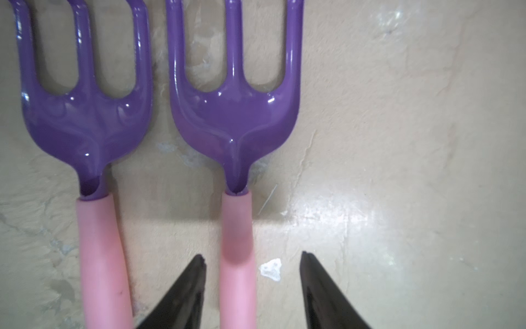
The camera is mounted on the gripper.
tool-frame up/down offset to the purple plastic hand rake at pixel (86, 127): 6 cm up
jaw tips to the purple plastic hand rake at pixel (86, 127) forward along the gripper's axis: 4 cm
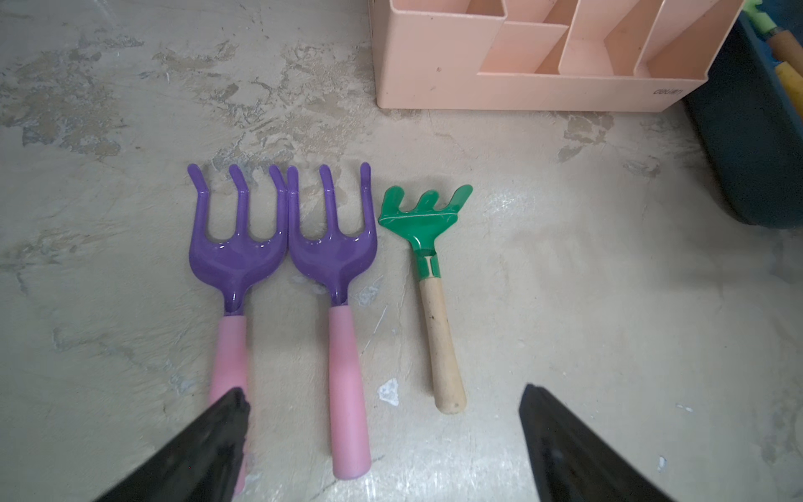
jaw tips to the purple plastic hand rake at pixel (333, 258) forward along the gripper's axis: 13 cm
